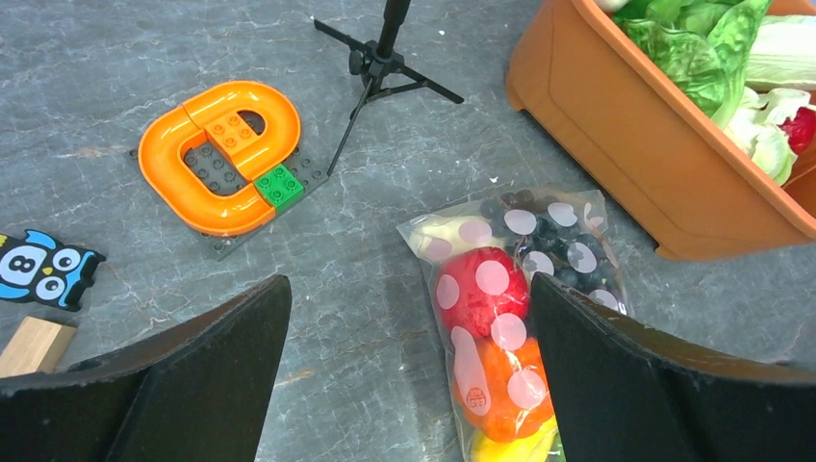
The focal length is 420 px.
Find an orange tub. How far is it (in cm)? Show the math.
Position in the image: (661, 158)
Opposite edges: (517, 48), (787, 245)
Size in pixels = sqrt((787 - 517)^2 + (245 - 48)^2) = 334 px
Actual size: about 32.4 cm
Distance = focal length * actual size / size in pixels = 420 * 32.4 / 334 = 40.7 cm
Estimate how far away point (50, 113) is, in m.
0.362
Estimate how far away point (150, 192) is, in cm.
36.5
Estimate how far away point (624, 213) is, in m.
0.506
